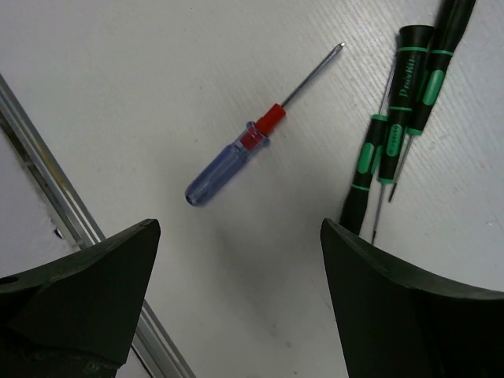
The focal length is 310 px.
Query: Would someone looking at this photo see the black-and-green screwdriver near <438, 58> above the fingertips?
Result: Yes.
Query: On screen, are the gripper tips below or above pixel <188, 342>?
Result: The gripper tips appear above pixel <188, 342> in the photo.
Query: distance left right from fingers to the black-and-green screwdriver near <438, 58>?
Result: 11.8 cm right, roughly.
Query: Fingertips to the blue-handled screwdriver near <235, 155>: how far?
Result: About 9.2 cm.
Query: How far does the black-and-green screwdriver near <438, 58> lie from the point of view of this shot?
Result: It's roughly 18.4 cm from the lens.
